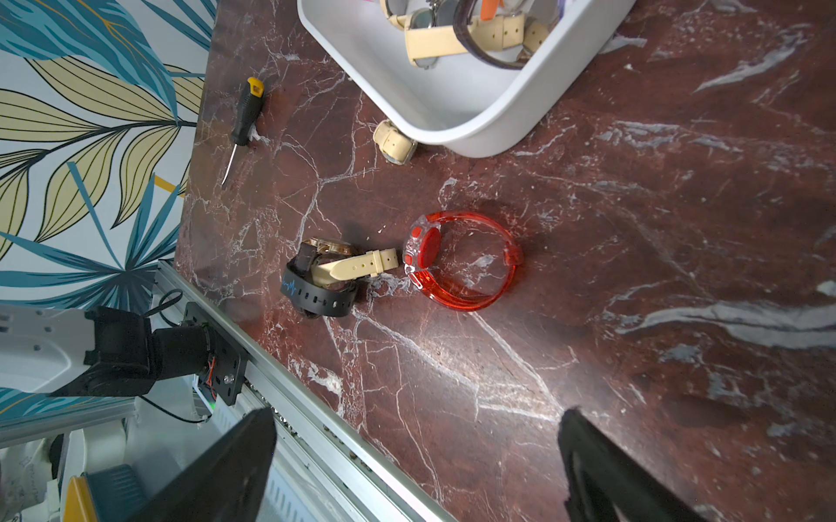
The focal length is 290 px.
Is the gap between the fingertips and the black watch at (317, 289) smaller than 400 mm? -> Yes.
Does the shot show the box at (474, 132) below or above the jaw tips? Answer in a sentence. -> In the shot, the box at (474, 132) is above the jaw tips.
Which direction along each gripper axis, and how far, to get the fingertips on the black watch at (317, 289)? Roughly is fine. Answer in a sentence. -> The hand-frame displacement from the fingertips to the black watch at (317, 289) is 0.07 m left, 0.03 m down and 0.13 m forward.
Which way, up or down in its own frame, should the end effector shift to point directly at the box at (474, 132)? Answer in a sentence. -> In gripper coordinates, the vertical direction toward the box at (474, 132) is up.
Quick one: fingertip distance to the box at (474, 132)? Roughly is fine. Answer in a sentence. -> The straight-line distance between the gripper tips and the box at (474, 132) is 0.13 m.
